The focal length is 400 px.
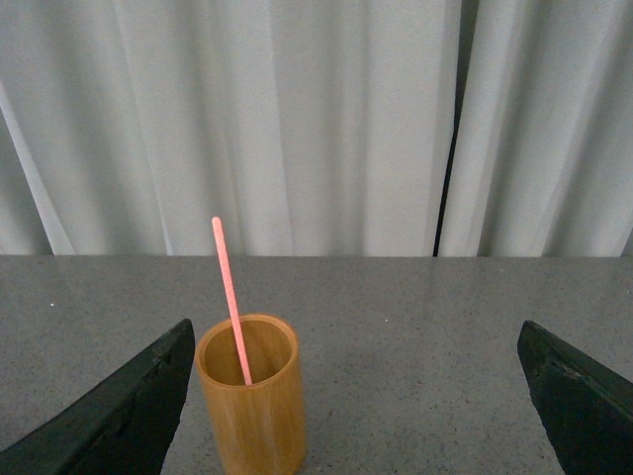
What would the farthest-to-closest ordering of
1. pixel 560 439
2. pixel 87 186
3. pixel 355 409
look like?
1. pixel 87 186
2. pixel 355 409
3. pixel 560 439

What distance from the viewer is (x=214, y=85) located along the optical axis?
0.562 m

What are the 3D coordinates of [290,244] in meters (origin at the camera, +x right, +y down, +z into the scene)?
(-0.044, 0.004, 0.648)

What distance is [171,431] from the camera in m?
0.088

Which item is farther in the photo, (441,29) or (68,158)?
(68,158)

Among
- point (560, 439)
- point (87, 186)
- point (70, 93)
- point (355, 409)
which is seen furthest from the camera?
point (87, 186)

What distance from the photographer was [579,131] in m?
0.546

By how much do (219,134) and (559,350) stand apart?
58.4 centimetres

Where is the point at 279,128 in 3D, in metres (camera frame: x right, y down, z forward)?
(-0.052, -0.157, 0.541)

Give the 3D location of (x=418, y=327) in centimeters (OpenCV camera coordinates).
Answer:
(13.1, 10.8, 50.5)

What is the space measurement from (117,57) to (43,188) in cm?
23.6

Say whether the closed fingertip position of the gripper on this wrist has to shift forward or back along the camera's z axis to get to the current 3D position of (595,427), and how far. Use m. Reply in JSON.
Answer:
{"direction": "back", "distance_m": 0.025}

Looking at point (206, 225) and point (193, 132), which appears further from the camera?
point (206, 225)

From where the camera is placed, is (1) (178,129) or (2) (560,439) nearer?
(2) (560,439)

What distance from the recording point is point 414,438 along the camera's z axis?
37.1 cm

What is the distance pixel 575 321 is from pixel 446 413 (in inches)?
9.87

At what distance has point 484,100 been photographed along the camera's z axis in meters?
0.518

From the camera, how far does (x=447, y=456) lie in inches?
14.01

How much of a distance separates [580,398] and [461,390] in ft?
1.235

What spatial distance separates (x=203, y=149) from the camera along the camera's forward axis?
1.943 feet

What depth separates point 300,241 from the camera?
0.648 metres

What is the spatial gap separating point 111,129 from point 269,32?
30.0 cm

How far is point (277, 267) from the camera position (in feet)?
2.054

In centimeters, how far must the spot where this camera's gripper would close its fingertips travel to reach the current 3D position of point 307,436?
31.9

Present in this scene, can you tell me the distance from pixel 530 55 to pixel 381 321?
1.340ft

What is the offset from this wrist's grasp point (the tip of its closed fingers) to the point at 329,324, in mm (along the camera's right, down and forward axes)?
(9, 83, 412)

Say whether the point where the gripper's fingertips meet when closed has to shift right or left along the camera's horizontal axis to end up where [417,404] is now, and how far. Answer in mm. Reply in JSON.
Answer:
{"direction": "right", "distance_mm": 96}
